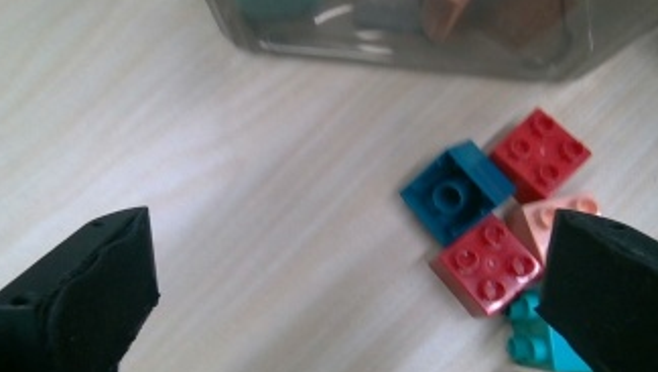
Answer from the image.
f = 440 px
does the spot at pixel 94,255 sit closer to the lens than the blue brick at 453,192 does
yes
does the spot at pixel 384,49 sit closer to the lens than the spot at pixel 579,293 does
no
How far away does the spot at pixel 262,244 sit from the point where this was shot? Answer in mm.
204 mm
From where this photo was taken, how far away is the spot at pixel 171,143? Answer in mm.
218 mm
Depth estimate for the spot at pixel 382,68, please. Answer in mm.
233 mm
dist the spot at pixel 262,244 to the blue brick at 453,192? Answer in mm.
90 mm
From the camera, how far is the spot at pixel 171,230? Answer in mm.
205 mm
